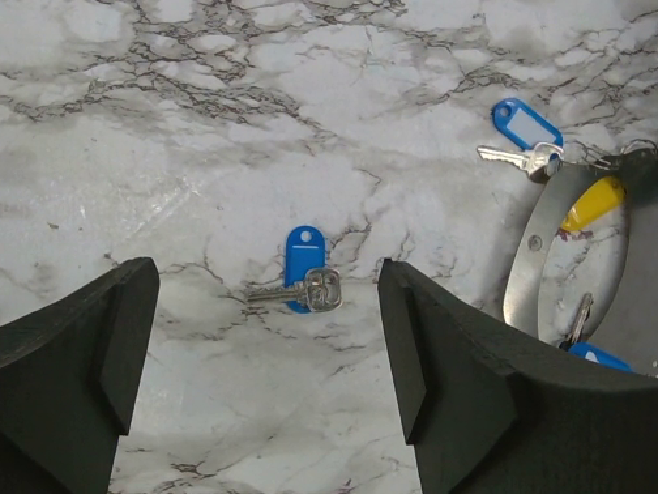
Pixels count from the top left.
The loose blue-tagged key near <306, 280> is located 0.14 meters from the end effector's fingertips.
